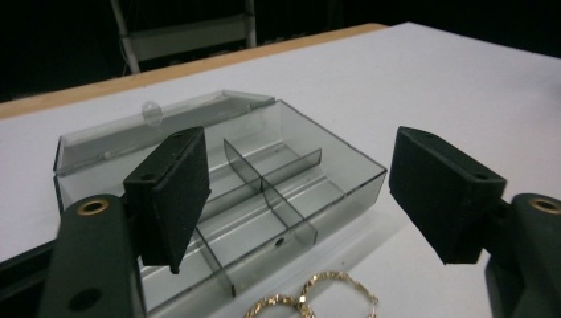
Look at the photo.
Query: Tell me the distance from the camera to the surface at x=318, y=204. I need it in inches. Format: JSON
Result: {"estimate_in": 8.8}
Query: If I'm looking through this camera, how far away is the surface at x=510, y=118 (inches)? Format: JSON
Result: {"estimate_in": 13.2}
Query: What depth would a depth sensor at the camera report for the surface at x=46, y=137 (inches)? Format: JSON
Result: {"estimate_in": 11.7}
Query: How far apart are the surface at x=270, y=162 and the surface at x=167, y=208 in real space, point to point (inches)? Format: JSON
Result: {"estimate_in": 7.5}
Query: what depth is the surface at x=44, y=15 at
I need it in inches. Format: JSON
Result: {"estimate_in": 47.5}
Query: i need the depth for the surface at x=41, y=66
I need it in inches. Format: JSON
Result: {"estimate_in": 50.0}
